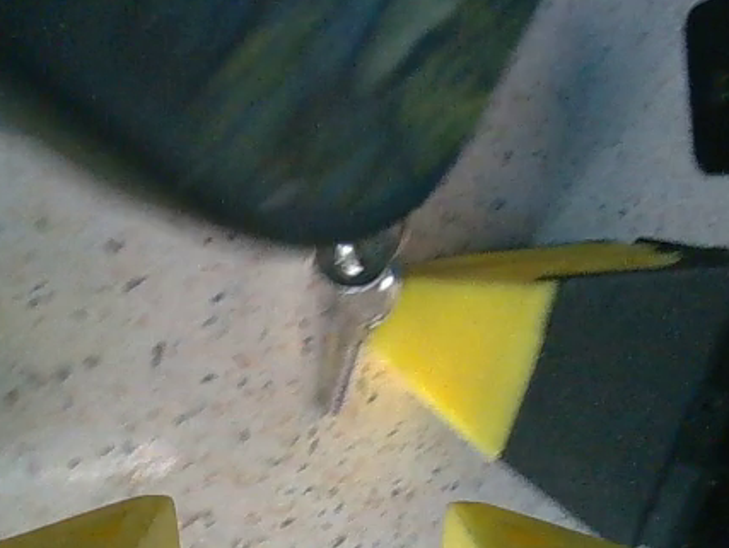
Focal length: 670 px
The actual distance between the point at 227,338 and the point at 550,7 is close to 12 cm.
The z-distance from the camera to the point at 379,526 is 18 cm.
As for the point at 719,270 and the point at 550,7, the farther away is the point at 550,7.
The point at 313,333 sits 14 cm from the camera.
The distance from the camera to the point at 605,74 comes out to 20 cm.
